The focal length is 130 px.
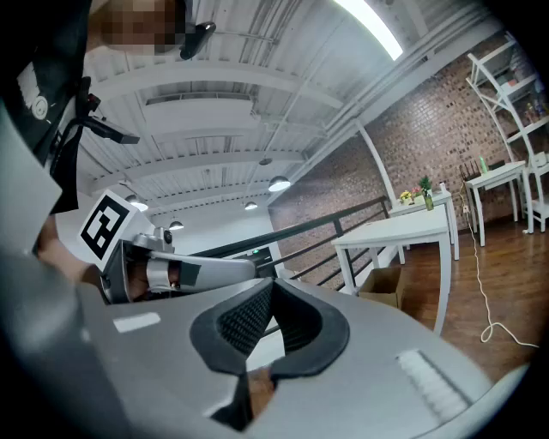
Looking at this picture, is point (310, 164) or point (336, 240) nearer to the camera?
point (336, 240)

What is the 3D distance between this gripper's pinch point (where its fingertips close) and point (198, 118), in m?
2.086

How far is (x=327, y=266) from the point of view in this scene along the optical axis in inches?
152.03

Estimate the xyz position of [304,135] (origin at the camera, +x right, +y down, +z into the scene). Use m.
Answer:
(0.717, -2.042, 2.831)

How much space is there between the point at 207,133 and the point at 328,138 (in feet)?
7.873

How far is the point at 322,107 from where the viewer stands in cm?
200.8

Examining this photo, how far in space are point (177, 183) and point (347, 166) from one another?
4.538 meters

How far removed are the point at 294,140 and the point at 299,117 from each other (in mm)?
760

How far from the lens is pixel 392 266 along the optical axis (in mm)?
1395

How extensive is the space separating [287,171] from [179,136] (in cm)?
361.5

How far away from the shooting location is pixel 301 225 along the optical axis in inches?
42.39

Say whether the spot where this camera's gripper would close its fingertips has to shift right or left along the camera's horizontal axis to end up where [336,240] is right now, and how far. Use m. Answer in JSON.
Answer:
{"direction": "right", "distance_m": 0.510}

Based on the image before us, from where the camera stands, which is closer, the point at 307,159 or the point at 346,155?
the point at 346,155

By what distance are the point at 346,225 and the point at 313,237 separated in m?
1.390

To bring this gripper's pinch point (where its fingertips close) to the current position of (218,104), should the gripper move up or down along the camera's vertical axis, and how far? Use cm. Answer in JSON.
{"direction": "up", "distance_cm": 147.6}

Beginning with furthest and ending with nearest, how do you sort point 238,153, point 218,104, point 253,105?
1. point 238,153
2. point 253,105
3. point 218,104

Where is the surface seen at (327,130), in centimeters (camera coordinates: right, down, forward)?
(112.3, -187.8, 237.0)

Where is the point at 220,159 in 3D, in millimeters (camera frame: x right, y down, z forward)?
(-1214, -1295, 2618)

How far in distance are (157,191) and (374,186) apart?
5.642 m

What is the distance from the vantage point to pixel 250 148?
2859 mm

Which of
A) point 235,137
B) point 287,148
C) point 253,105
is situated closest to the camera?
point 253,105

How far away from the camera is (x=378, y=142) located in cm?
182.4

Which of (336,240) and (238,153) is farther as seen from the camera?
(238,153)

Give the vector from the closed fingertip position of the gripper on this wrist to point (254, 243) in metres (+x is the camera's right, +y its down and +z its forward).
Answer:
(-0.135, 0.119, 0.777)

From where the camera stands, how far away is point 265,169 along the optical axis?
4.148 meters

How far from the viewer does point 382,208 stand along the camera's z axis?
212.5 cm

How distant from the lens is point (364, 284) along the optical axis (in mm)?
948
